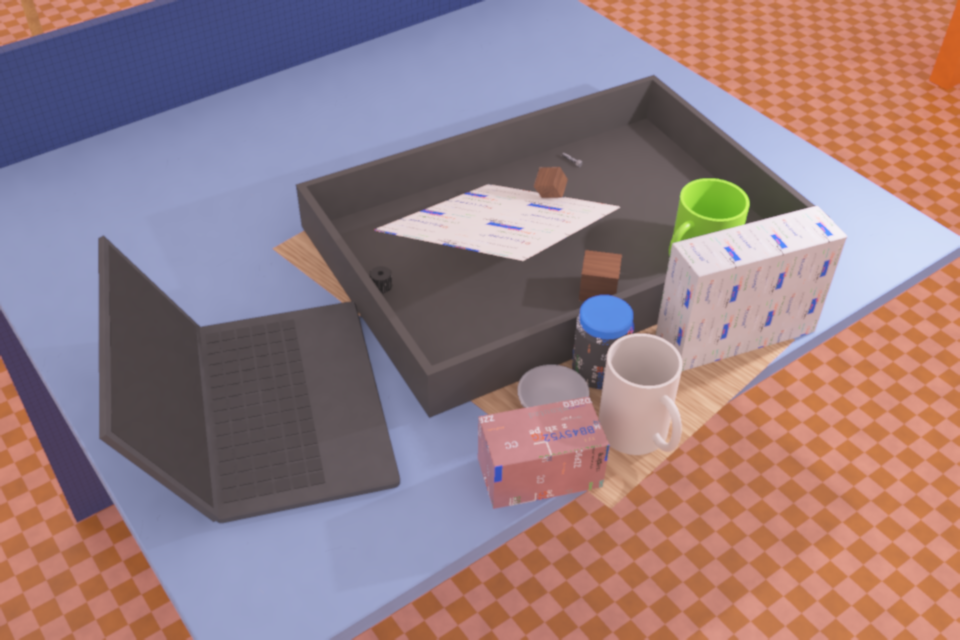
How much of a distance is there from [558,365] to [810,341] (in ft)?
1.085

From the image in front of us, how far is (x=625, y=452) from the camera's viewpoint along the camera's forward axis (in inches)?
47.06

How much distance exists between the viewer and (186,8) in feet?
5.234

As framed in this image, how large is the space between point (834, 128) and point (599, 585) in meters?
1.769

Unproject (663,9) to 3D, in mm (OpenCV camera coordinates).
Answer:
(641, -1085, 3642)

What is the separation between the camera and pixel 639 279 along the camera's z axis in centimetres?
140.3

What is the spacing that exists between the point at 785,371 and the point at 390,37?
1216mm

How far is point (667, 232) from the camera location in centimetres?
147.3

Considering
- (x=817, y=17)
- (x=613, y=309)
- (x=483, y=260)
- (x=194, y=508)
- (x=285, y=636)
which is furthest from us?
(x=817, y=17)

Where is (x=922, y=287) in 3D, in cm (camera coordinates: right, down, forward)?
(112.1, -8.2, 263.9)

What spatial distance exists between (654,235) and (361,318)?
1.421 feet

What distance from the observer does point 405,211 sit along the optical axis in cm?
150.0

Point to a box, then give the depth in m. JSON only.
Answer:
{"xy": [748, 286], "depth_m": 1.221}

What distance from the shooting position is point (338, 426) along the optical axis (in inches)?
47.41

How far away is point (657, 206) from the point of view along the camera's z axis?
4.970 ft

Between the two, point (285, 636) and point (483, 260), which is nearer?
point (285, 636)

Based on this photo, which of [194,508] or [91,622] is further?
[91,622]

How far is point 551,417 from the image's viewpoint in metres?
1.135
